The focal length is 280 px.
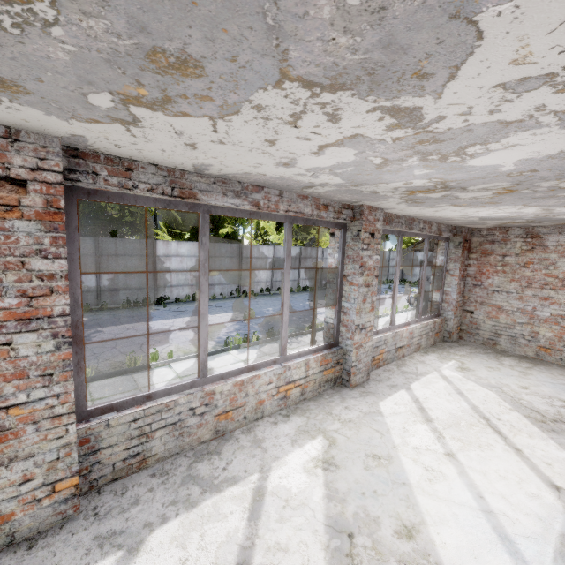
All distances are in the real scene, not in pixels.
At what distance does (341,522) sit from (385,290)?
26170 mm

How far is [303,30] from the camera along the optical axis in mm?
987

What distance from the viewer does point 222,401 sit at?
3580 millimetres

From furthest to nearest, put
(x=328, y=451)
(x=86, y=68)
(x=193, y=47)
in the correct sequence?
(x=328, y=451)
(x=86, y=68)
(x=193, y=47)

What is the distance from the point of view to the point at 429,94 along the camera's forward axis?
1.35m

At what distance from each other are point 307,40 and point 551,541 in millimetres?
4130

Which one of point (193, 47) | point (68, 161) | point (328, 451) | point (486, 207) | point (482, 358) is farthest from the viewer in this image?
point (482, 358)

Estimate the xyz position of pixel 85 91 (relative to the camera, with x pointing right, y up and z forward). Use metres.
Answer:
(-1.02, 0.99, 1.46)

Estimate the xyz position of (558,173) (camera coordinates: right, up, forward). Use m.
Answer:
(2.46, 0.97, 2.52)

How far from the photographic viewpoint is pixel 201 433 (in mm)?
3453

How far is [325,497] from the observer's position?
9.21ft

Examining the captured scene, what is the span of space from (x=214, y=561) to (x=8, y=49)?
3347 mm

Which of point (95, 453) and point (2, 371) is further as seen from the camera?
point (95, 453)

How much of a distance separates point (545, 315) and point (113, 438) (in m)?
8.95

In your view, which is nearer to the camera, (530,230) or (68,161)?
(68,161)

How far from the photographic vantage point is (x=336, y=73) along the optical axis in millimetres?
1223

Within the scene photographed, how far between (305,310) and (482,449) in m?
13.2

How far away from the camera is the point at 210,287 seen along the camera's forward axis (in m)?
19.2

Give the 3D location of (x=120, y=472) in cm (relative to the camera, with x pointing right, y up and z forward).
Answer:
(-167, -196, 291)

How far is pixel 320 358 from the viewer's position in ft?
15.4

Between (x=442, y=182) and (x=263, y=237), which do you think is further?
(x=263, y=237)

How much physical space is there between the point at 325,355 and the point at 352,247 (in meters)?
1.89

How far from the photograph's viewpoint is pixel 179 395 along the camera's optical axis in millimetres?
3273
